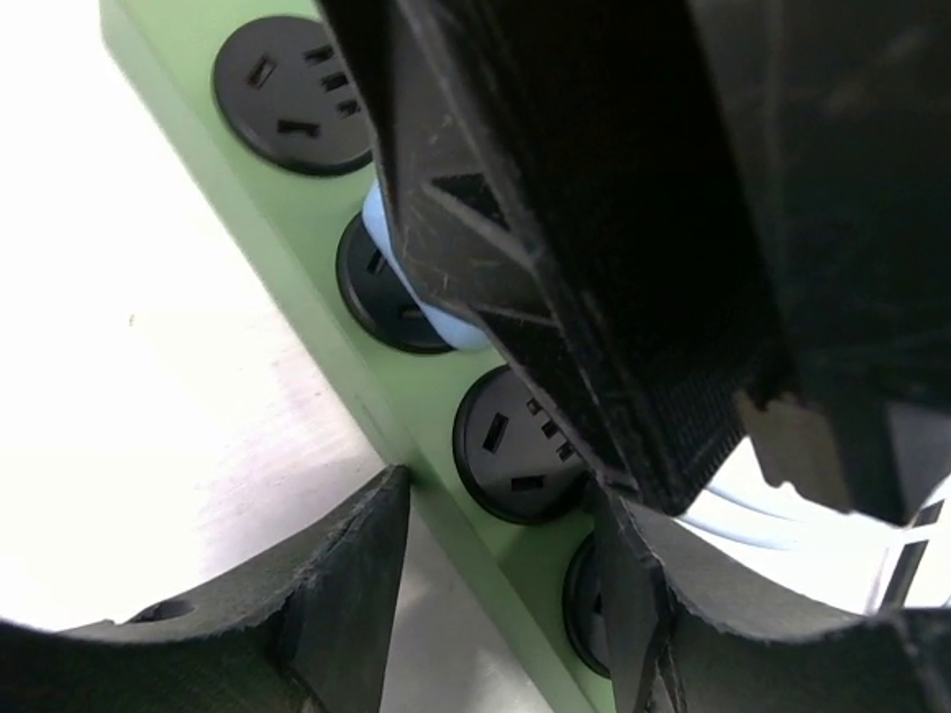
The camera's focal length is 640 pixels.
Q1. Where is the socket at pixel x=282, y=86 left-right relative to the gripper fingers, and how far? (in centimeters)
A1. left by 4.4 centimeters

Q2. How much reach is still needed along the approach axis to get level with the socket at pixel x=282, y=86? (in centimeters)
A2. about 5.3 centimeters

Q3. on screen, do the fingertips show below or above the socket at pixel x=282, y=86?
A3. below

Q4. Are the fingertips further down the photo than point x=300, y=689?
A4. no

